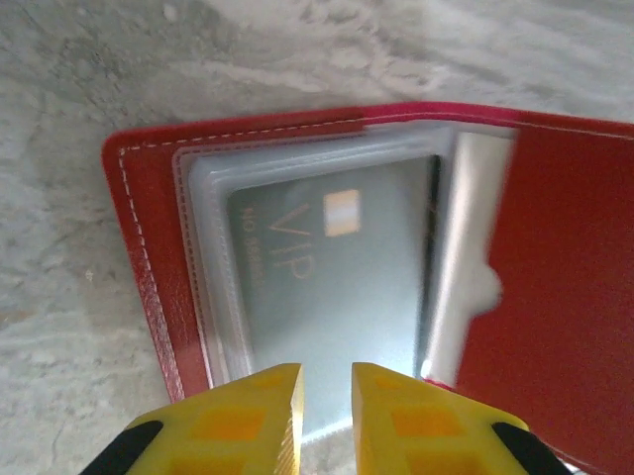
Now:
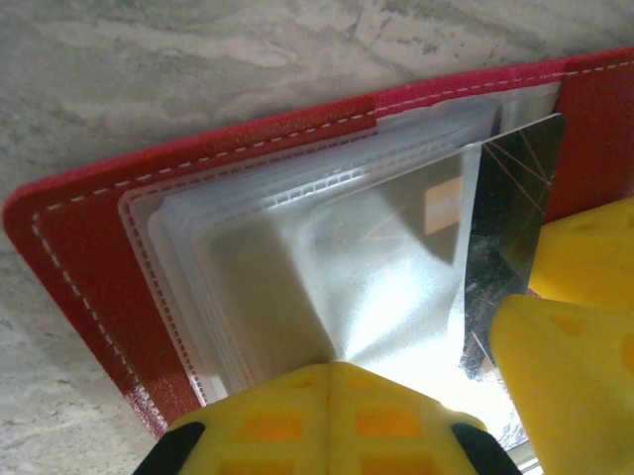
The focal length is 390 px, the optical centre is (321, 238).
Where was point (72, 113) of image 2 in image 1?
[180, 120]
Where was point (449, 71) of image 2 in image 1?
[437, 98]
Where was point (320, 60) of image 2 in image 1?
[345, 88]
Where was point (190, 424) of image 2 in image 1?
on the gripper
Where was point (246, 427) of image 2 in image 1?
on the gripper
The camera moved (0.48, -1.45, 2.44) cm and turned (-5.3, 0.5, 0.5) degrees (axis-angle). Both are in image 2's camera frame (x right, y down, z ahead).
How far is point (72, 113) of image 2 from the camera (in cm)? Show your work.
Same point in image 1: (180, 120)
Lens distortion: small
Corrected for the turn = (180, 120) rotated by (5.3, -0.5, -0.5) degrees = (170, 80)
Disparity in x = 170 - 72 = 98 px
Pixels from centre = 170 - 321 = -151 px
Depth = (focal length * move right - pixels from centre * move ahead) / disparity = (390 * 0.48 - (-151) * 2.44) / 98 = (187.2 - (-368.44)) / 98 = 555.64 / 98 = 5.7 cm
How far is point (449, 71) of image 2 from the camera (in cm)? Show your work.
Same point in image 1: (437, 98)
Lens distortion: small
Corrected for the turn = (437, 98) rotated by (5.3, -0.5, -0.5) degrees = (436, 55)
Disparity in y = 55 - 71 = -16 px
Pixels from centre = 55 - 238 = -183 px
Depth = (focal length * move down - pixels from centre * move ahead) / disparity = (390 * (-1.45) - (-183) * 2.44) / (-16) = (-565.5 - (-446.52)) / (-16) = -118.98 / (-16) = 7.4 cm
